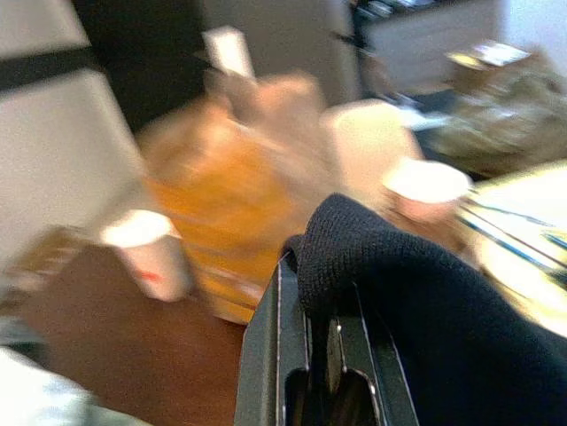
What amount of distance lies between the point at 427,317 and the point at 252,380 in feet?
0.125

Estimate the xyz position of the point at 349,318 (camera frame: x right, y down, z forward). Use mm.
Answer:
(12, 20, 71)

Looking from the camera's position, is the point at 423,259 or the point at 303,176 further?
the point at 303,176

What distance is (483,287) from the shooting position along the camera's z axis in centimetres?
7.4

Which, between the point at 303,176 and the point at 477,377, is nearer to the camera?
the point at 477,377

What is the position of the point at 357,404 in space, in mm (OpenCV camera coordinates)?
(12, 34, 64)

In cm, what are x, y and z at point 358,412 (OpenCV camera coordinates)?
(1.3, 3.5, 6.4)

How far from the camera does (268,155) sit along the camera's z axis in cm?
31.5

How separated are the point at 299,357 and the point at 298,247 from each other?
0.095 ft

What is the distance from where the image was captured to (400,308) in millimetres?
77

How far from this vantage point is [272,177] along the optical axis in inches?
12.64

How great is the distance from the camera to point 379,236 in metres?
0.071

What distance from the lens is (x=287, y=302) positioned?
7.6 centimetres

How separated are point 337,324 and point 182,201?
280 mm

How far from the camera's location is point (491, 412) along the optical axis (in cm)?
7.6

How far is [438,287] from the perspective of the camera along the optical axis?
0.239 ft

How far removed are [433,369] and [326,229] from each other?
38 mm

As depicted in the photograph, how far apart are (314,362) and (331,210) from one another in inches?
1.36

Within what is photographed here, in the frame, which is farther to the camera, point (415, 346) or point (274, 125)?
point (274, 125)

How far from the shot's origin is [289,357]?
66 mm
